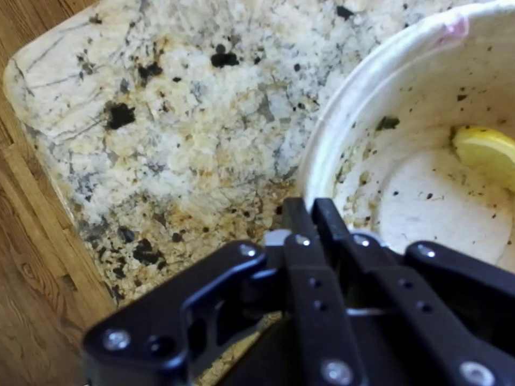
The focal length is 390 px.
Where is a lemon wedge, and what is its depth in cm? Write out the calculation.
Position in the image: (500, 160)
Endpoints: (488, 178), (512, 138)
Size in pixels = √((512 - 488)² + (178 - 138)²) = 47 px
Physical size ≈ 2.6 cm
Distance from the camera = focal length · physical size / size in pixels = 390 · 2.6 / 47 = 21.6 cm
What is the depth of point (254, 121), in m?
0.253
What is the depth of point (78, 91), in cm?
26.3
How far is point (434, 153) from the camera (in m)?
0.221
